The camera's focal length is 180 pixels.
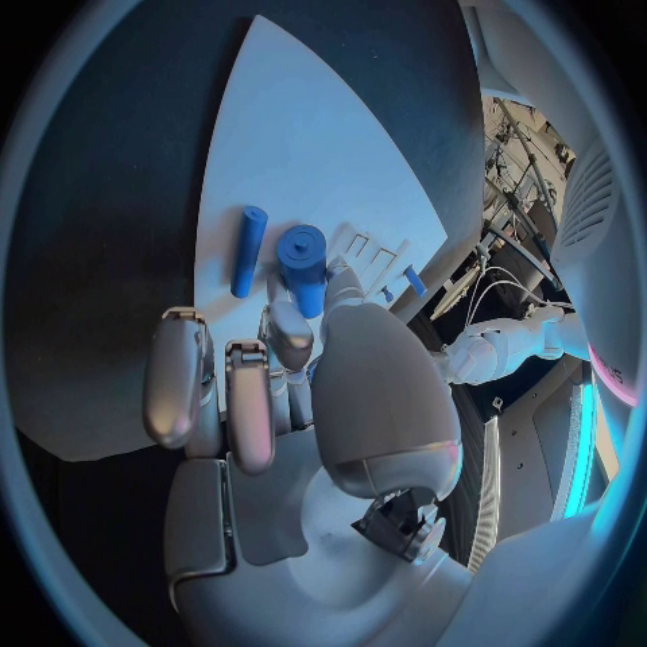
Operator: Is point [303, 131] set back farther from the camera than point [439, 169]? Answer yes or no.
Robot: No.
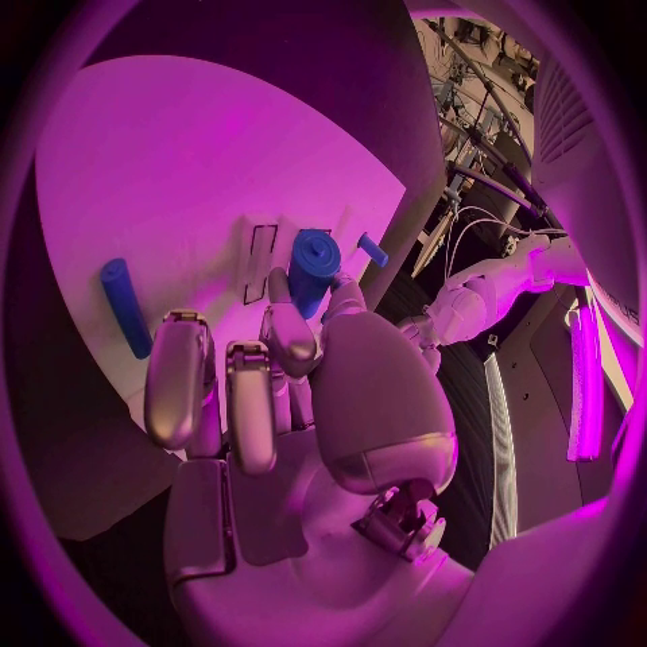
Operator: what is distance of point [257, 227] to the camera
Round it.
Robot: 10 centimetres.
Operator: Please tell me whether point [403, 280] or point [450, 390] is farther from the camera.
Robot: Point [403, 280].
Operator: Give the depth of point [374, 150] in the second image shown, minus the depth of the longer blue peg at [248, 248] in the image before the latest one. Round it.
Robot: 5 centimetres.
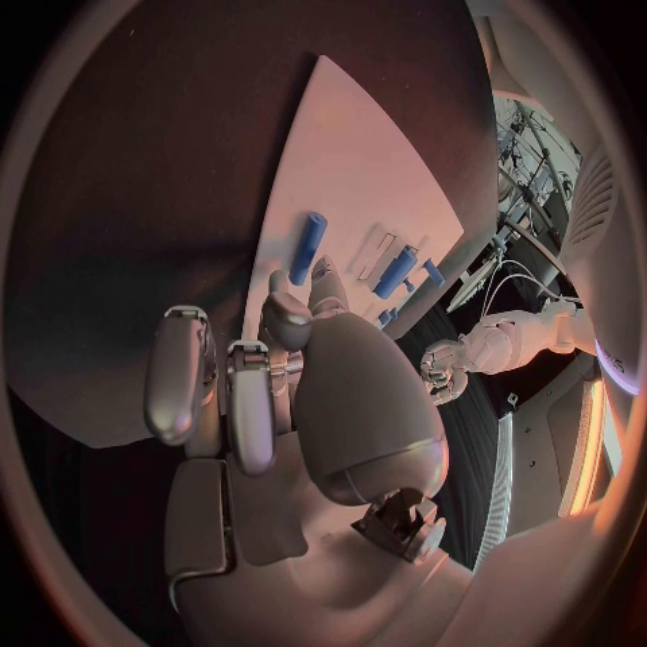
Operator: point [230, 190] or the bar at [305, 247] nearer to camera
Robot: Point [230, 190].
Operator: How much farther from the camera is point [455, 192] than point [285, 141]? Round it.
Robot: 10 centimetres.
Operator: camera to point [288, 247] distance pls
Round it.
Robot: 13 centimetres.
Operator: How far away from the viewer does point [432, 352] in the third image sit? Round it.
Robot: 39 centimetres.
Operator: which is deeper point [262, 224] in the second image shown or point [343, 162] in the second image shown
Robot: Point [343, 162] in the second image shown.
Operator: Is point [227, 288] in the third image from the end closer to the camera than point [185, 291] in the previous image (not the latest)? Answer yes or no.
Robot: No.
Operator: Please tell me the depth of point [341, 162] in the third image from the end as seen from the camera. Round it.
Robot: 10 centimetres.
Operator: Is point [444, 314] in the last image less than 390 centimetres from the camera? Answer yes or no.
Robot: Yes.
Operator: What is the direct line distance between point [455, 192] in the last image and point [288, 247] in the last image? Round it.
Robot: 23 centimetres.
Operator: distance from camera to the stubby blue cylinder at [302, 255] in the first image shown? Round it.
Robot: 12 centimetres.
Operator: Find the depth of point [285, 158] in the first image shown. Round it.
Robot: 8 centimetres.
